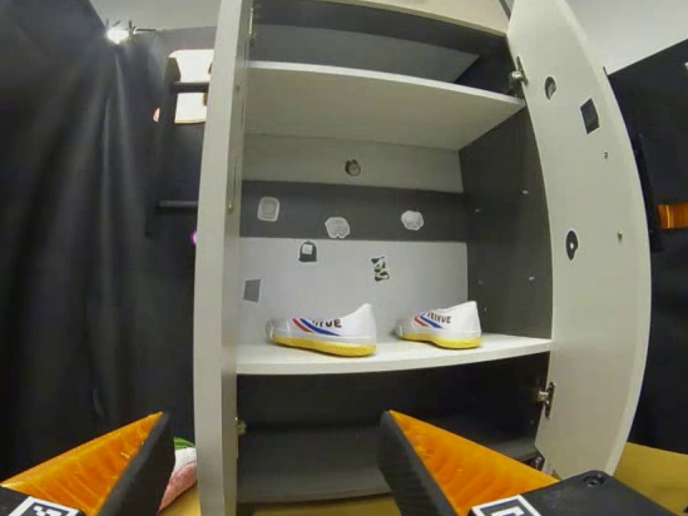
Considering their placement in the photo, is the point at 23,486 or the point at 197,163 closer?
the point at 23,486

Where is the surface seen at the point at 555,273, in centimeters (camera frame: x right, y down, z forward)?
(30.9, 2.8, 52.2)

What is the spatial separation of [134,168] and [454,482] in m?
1.07

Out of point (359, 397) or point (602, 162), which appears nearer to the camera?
point (602, 162)

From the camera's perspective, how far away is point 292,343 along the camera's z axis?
1.760ft

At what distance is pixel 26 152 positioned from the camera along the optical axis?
605 mm

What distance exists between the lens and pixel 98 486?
0.08 metres

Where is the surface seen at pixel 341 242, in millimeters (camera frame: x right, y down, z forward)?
(-4, -32, 722)

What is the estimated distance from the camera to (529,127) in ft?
1.88

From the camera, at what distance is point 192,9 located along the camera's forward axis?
95.2 cm

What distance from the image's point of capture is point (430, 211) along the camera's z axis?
768mm

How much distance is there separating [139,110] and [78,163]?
25.0 centimetres

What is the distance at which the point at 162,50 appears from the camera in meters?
0.97

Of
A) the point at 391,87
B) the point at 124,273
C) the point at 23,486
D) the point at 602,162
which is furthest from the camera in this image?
the point at 124,273

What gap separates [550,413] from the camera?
0.47 meters

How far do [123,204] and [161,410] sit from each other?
24.59 inches

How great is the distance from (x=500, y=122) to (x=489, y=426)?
1.944 ft

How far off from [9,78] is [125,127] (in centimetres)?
45.2

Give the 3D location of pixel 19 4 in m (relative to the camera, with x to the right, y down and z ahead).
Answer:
(-0.598, -0.566, 0.419)

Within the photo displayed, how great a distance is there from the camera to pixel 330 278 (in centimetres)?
71.4

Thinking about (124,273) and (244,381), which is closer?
(244,381)

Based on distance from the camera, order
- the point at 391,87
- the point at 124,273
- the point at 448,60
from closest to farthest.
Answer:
1. the point at 391,87
2. the point at 448,60
3. the point at 124,273

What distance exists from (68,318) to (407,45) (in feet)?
3.30
